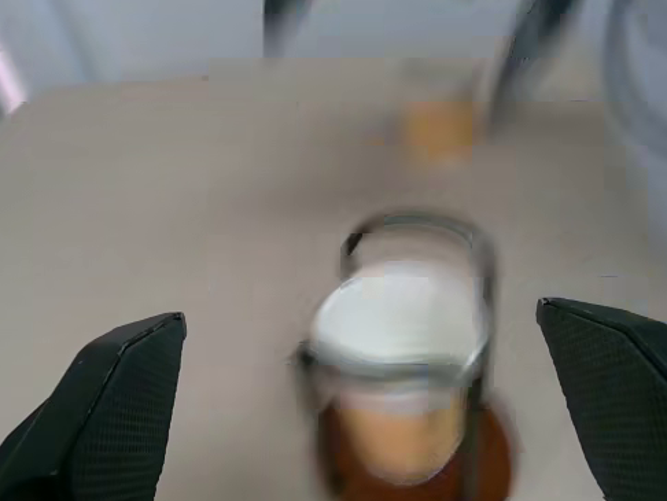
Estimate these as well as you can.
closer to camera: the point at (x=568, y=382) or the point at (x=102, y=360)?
Going with the point at (x=102, y=360).
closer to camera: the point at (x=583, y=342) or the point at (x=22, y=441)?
Going with the point at (x=22, y=441).
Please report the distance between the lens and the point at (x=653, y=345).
Somewhere near 7.6 cm.
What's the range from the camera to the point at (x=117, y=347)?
Approximately 7.6 cm.
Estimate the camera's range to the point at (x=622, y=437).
7.9 cm or so.
